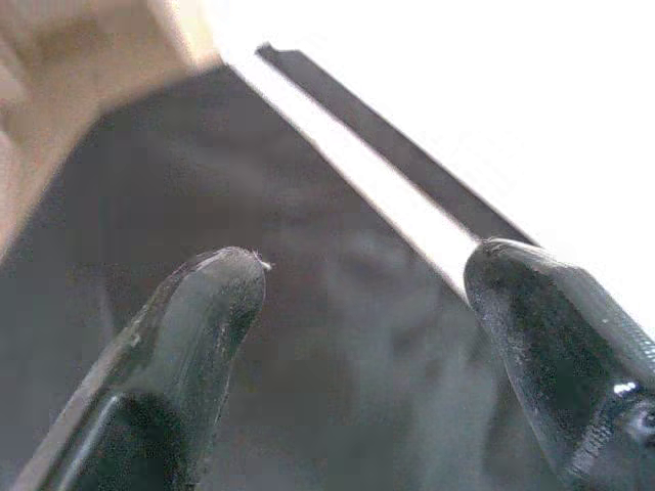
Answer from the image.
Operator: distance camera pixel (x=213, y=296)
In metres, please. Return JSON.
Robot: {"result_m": 0.074}
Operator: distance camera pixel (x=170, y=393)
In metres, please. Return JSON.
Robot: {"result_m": 0.059}
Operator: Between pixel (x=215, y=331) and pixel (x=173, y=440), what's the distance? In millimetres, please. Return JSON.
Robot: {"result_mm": 18}
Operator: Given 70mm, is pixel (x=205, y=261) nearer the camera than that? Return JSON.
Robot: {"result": false}
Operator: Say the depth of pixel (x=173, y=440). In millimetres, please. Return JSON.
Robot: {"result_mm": 61}
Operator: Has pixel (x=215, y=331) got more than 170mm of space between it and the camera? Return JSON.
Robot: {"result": false}
